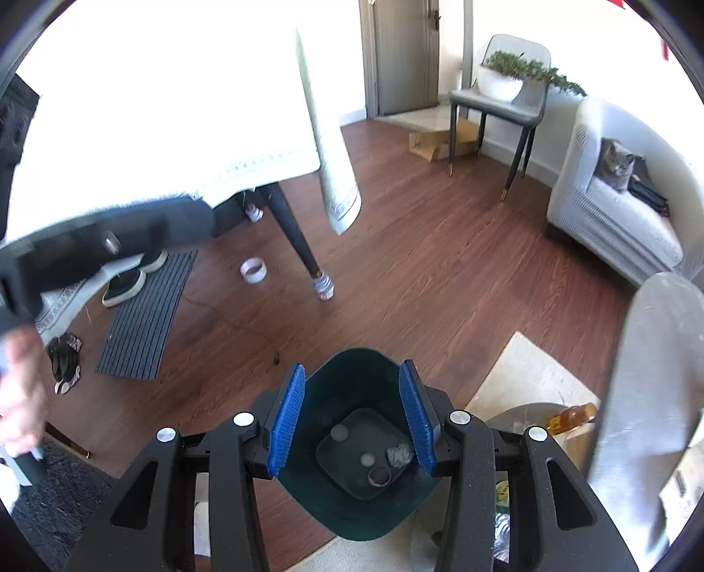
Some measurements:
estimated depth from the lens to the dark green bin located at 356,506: 16.4 inches
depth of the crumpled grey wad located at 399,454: 19.3 inches
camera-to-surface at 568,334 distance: 25.0 inches
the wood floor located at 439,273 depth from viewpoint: 32.0 inches
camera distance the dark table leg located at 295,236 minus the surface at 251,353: -3.6 inches
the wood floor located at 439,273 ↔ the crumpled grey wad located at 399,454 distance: 21.5 inches
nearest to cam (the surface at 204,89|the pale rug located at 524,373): the surface at 204,89
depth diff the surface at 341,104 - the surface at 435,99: -14.6 inches
